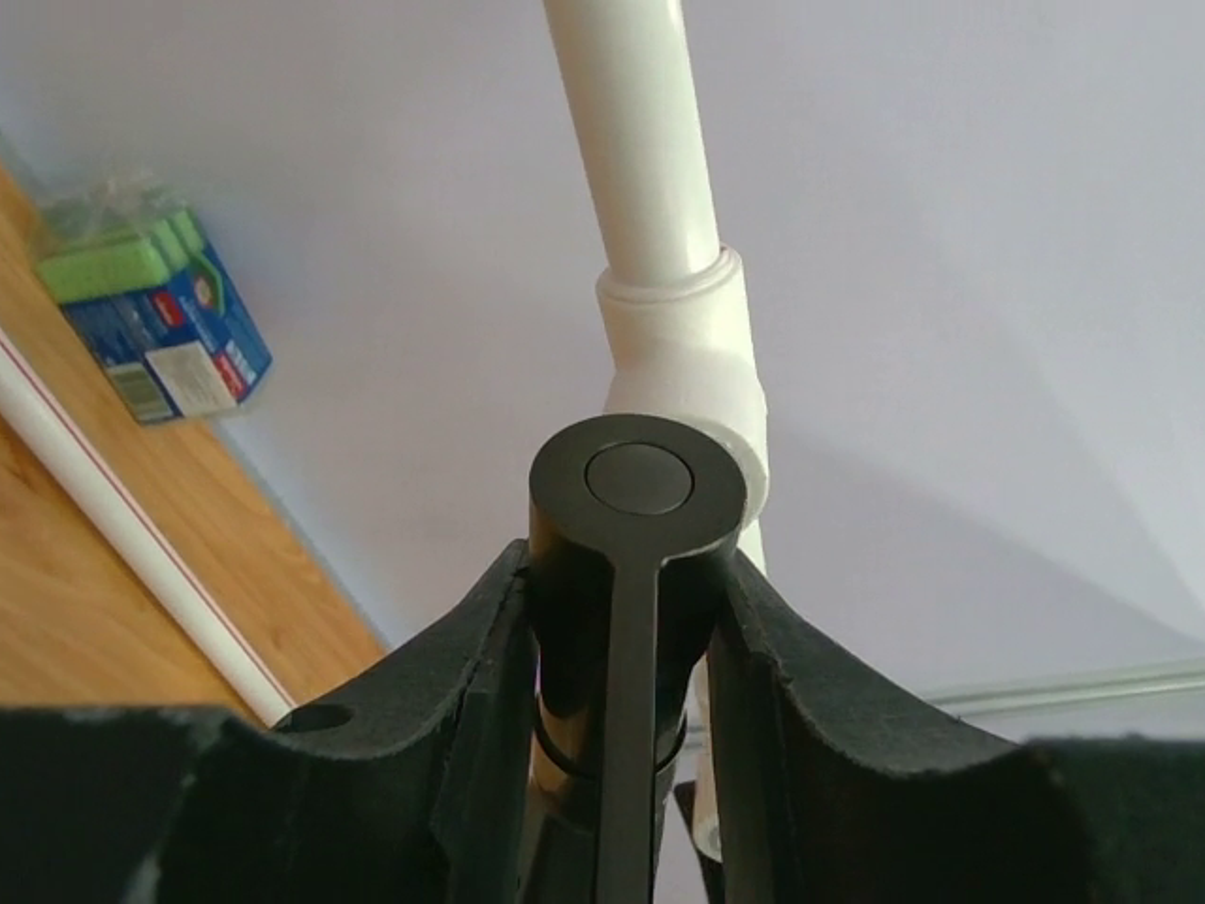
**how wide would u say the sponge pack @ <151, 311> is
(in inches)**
Around 3.7 inches.

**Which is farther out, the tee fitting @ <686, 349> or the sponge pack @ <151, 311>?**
The sponge pack.

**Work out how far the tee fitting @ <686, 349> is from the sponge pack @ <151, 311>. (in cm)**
Around 43.4 centimeters.

